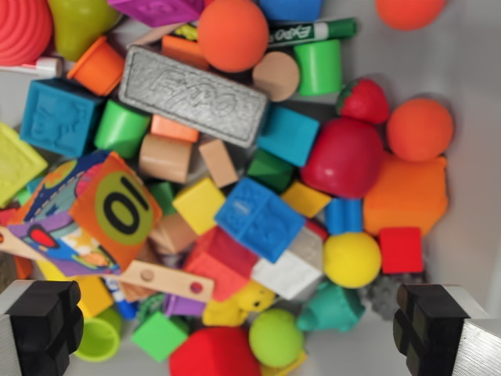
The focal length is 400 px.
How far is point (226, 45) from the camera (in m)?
0.322
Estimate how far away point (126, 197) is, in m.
0.347
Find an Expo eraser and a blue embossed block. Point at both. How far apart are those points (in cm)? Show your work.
Expo eraser: pixel (192, 95), depth ≈ 34.5 cm
Blue embossed block: pixel (259, 218), depth ≈ 35.4 cm
Offset in the image plane ≈ 12.2 cm
Depth offset = 35.4 − 34.5 = 0.9 cm
Straight-line distance = √(offset in the image plane² + depth offset²) = √(12.2² + 0.9²) = 12.2 cm
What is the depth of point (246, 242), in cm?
35.5
